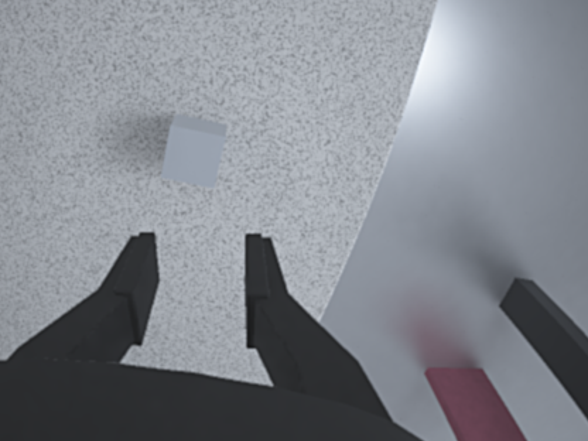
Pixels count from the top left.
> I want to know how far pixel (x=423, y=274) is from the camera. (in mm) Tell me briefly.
About 1418 mm.
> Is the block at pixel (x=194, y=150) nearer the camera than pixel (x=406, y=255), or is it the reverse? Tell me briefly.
I'd say the block at pixel (x=194, y=150).
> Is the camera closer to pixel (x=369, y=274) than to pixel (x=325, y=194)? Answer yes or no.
No
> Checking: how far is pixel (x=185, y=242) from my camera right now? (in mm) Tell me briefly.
244 mm.
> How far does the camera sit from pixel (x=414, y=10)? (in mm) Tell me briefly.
Somewhere near 203 mm.
